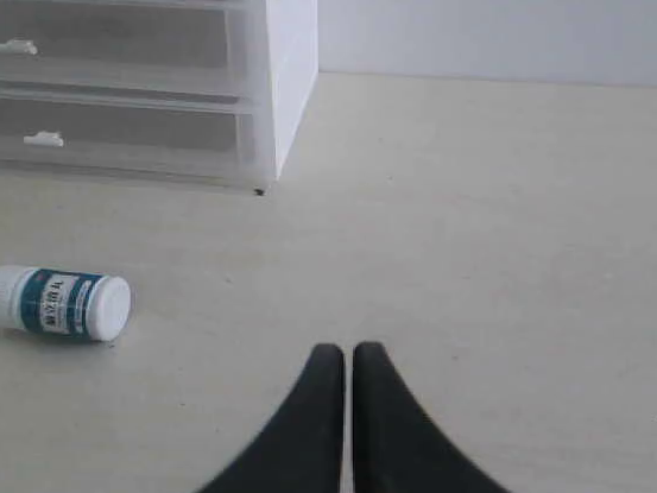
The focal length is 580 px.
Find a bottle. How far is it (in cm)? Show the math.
Pixel: (36, 299)
Endpoints: (51, 334), (59, 271)
Apparent size = sqrt((59 - 51)^2 + (334 - 271)^2) = 64 px
True size ≈ 3.4 cm
Depth = focal length * true size / apparent size = 580 * 3.4 / 64 = 30.8 cm
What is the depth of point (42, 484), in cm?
26.6
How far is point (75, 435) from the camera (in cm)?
28.6
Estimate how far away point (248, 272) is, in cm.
38.3
